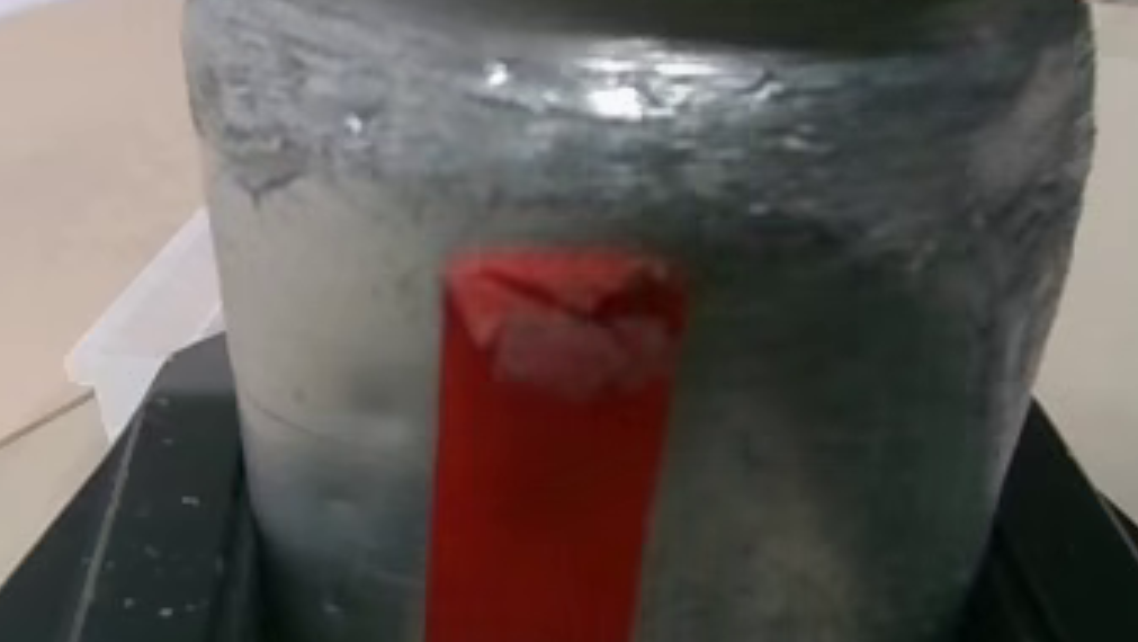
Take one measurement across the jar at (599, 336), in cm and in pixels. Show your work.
Real span ≈ 4.0 cm
Opposite edges: (235, 371), (1059, 292)
Apparent span = √((1059 − 235)² + (371 − 292)²) = 828 px
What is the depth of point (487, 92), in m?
0.056
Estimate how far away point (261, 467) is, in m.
0.068
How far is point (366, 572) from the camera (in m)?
0.065
